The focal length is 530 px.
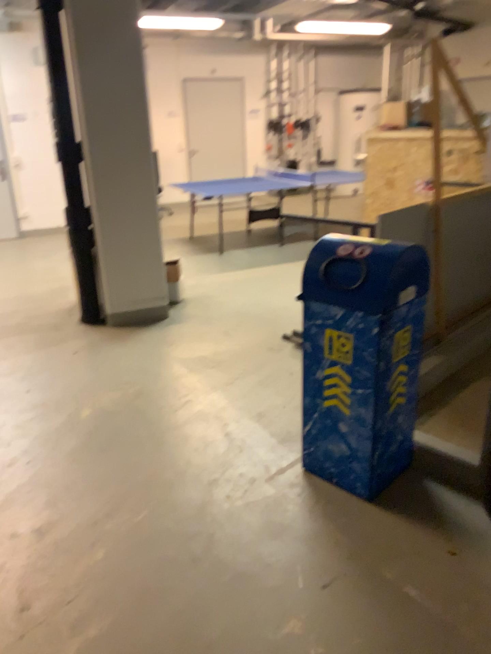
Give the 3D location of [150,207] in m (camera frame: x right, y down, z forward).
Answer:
(-0.74, -0.89, 4.23)

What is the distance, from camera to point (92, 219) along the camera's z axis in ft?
13.3

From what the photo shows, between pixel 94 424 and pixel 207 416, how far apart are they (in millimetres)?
630

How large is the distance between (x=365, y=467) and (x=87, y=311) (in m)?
2.90

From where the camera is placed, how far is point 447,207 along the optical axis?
12.7 feet

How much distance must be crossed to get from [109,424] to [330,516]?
1.37 meters

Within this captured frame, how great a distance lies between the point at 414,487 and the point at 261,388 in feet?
3.90

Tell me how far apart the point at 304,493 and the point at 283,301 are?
2.74 metres

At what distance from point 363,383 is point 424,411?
107 cm

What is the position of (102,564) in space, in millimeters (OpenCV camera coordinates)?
(-536, 925, 2018)

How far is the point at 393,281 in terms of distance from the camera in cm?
205

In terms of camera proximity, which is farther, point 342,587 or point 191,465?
point 191,465

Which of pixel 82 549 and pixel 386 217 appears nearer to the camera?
pixel 82 549

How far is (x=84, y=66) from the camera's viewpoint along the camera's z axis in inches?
146

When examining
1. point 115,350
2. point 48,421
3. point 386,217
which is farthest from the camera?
point 115,350

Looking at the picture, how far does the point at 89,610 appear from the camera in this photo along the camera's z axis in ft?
5.98

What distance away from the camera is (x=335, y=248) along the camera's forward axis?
2154mm

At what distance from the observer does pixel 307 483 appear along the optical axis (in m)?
2.44

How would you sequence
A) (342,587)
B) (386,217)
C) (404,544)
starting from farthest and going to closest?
(386,217) > (404,544) > (342,587)

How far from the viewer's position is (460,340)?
3.76m

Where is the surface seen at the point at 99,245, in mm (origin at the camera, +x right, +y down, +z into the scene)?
(-1115, -575, 4121)

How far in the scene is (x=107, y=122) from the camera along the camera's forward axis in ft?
12.8
